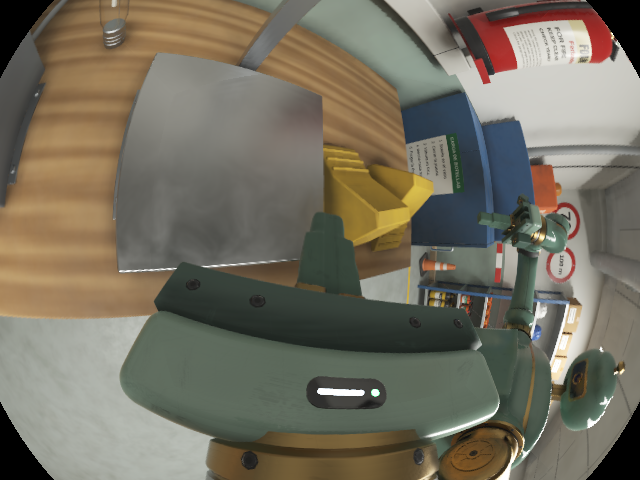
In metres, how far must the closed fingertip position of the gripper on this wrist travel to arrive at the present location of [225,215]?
0.146

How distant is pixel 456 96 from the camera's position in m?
0.536

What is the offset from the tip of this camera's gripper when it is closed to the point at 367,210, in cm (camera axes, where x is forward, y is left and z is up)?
(15.5, -6.5, 3.3)

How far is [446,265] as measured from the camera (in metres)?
2.374

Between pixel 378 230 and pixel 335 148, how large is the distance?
0.187 metres

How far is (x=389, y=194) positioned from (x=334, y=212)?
11.0 centimetres

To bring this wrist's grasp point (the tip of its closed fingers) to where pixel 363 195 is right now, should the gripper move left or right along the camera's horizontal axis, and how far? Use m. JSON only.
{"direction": "right", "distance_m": 0.063}

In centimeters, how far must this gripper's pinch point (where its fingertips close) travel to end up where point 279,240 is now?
14.7

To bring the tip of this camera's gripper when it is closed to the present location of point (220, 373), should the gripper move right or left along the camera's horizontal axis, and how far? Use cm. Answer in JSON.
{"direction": "left", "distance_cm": 2.6}

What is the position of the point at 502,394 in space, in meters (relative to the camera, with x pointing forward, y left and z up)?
(0.180, -0.275, -0.232)

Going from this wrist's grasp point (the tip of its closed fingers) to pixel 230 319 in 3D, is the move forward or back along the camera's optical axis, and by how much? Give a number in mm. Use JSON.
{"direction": "back", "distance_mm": 102}

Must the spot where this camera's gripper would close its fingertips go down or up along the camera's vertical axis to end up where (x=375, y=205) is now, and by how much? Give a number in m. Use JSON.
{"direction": "up", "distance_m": 0.041}

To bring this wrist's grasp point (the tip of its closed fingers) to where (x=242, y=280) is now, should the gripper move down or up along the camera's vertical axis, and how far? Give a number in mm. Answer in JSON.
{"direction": "down", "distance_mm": 23}

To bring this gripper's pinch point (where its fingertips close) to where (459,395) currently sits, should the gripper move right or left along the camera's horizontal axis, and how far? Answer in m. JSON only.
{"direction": "right", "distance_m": 0.035}

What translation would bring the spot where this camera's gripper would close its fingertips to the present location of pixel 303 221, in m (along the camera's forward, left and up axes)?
(0.159, 0.028, 0.017)

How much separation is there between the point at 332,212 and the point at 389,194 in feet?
0.367

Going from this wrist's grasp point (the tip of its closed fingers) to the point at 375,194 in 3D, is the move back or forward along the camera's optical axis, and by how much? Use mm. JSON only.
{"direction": "forward", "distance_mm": 194}

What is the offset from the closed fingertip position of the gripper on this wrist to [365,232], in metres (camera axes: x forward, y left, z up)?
(0.166, -0.064, 0.001)

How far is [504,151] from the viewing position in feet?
2.078

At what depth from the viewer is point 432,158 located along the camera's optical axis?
651 mm
